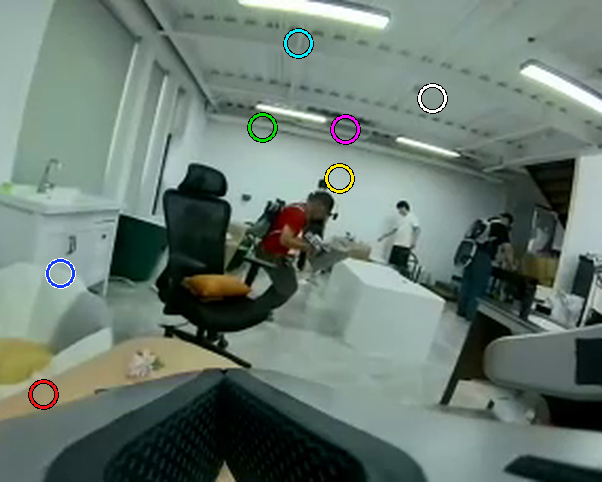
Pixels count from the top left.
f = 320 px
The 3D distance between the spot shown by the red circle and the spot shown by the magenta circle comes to 5.02 m.
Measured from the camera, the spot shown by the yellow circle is 4.96 m away.
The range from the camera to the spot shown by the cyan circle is 2.93 m.
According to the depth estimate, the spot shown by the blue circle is 1.29 m from the camera.
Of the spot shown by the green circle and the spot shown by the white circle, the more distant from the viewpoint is the spot shown by the green circle.
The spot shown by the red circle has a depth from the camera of 0.59 m.
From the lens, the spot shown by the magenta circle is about 4.93 m away.
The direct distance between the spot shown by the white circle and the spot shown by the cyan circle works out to 2.14 m.
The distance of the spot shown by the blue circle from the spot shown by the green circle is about 4.03 m.
